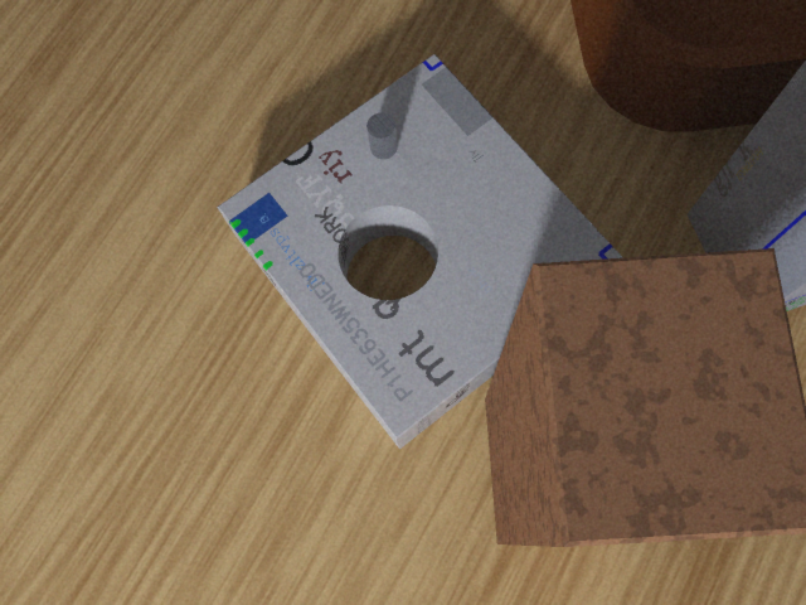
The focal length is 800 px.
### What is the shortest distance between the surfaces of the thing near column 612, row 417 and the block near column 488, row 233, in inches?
0.2 inches

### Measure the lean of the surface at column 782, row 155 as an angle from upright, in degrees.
0°

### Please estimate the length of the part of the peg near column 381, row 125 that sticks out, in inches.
0.6 inches

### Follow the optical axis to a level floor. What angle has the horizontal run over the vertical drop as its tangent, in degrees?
17°

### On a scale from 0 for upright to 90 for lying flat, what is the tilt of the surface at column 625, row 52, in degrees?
0°

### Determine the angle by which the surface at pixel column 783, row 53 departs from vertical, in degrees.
89°

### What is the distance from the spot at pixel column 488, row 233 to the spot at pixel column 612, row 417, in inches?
5.1 inches

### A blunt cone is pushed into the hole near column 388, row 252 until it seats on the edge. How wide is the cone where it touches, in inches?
1.2 inches

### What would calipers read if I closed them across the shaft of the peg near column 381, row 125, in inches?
0.3 inches

